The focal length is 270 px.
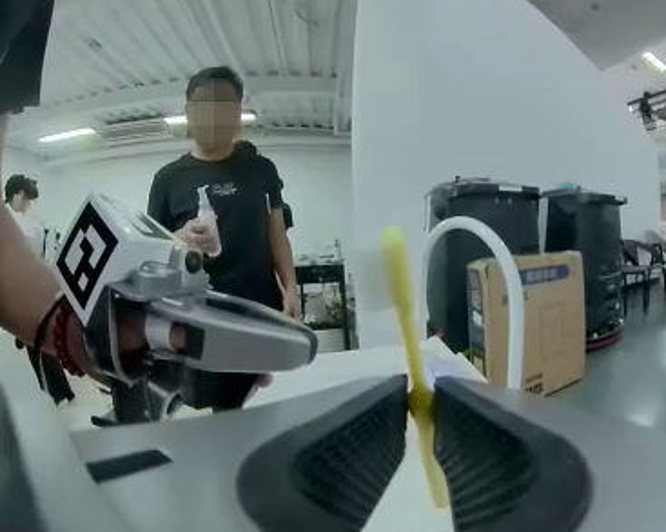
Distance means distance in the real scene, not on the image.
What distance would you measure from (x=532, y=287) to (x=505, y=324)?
0.21 meters

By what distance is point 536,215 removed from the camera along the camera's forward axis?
43.76 inches

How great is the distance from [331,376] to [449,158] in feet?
4.05

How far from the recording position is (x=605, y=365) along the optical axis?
101.9cm

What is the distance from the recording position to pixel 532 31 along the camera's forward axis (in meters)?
1.45

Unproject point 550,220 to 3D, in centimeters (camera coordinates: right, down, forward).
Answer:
(134.5, -27.2, 132.9)

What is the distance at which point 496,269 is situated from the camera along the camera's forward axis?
3.051 ft

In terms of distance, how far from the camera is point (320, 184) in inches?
169.07

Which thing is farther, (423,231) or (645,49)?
(645,49)

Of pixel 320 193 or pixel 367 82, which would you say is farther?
pixel 320 193

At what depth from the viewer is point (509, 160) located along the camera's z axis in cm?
137.9

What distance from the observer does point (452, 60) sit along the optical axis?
1281 millimetres

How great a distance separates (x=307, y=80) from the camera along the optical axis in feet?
9.24

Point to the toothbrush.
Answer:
(405, 309)

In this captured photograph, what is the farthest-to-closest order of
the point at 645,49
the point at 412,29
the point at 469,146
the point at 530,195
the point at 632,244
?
the point at 645,49
the point at 632,244
the point at 469,146
the point at 530,195
the point at 412,29

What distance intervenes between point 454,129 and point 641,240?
109.10 inches

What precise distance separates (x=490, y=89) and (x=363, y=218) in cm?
136.5

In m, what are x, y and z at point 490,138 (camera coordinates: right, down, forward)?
(0.916, -0.778, 1.345)
